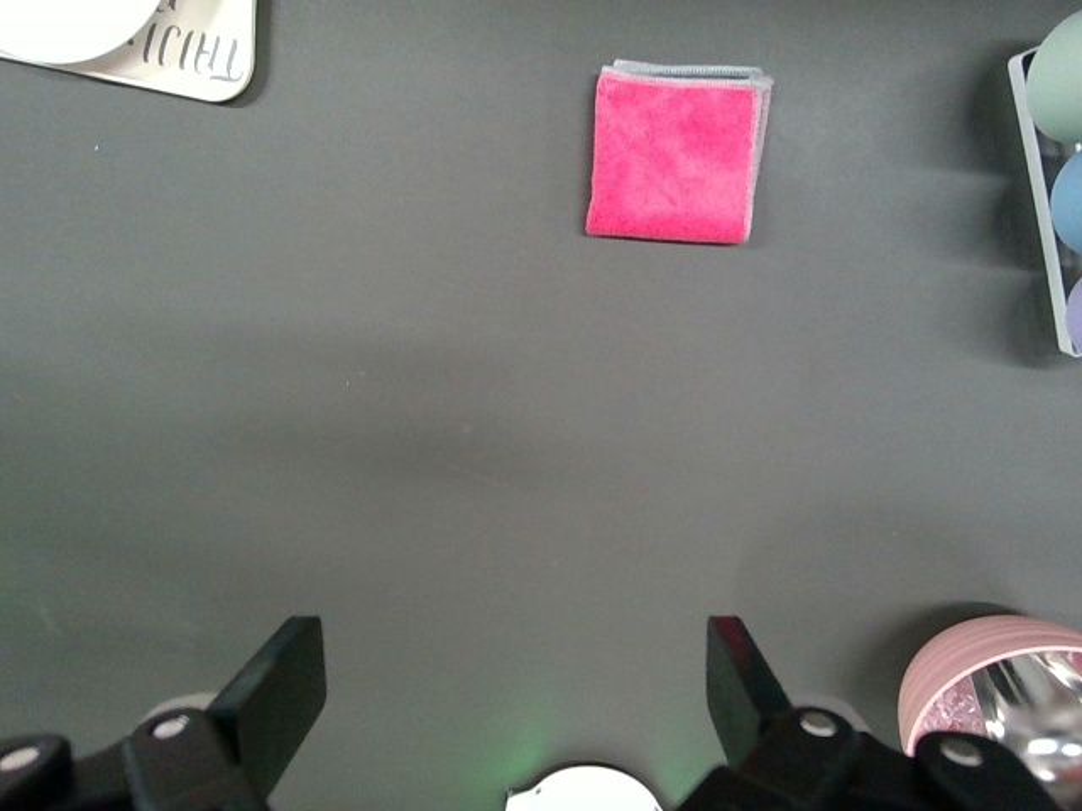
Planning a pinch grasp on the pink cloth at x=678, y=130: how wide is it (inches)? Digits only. 4.6
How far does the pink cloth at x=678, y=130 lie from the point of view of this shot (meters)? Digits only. 0.465
